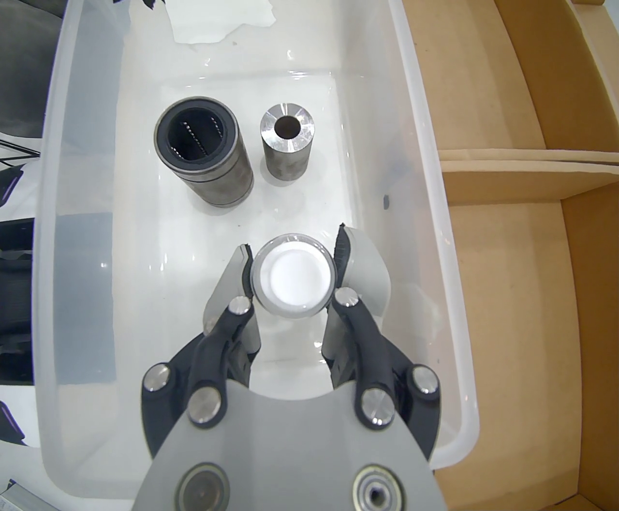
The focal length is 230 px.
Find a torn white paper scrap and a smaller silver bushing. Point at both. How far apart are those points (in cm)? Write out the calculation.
Torn white paper scrap: pixel (219, 18), depth ≈ 16.4 cm
Smaller silver bushing: pixel (286, 142), depth ≈ 15.9 cm
Difference across the image ≈ 11.3 cm
Depth difference = 16.4 − 15.9 = 0.5 cm
Total distance = √(difference across the image² + depth difference²) = √(11.3² + 0.5²) = 11.3 cm
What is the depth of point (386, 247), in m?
0.16
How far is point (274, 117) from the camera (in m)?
0.16
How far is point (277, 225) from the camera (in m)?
0.20
